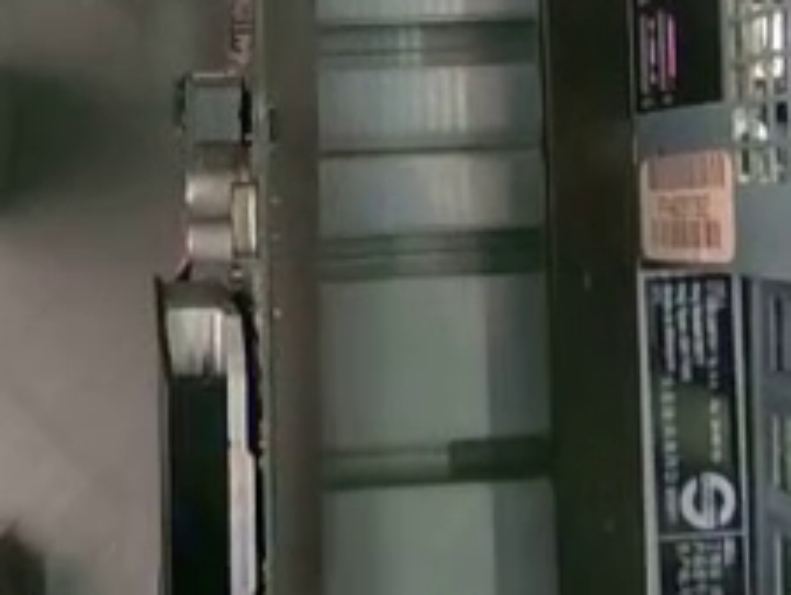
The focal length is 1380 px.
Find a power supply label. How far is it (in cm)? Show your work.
Pixel: (694, 341)
Edges: (651, 554), (749, 551)
Size in the image = √((749 - 651)² + (554 - 551)²) = 98 px
Actual size ≈ 1.8 cm
Distance from the camera = focal length · actual size / size in the image = 1380 · 1.8 / 98 = 25.3 cm
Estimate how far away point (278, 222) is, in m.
0.255
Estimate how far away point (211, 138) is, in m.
0.185
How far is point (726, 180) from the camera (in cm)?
20.8
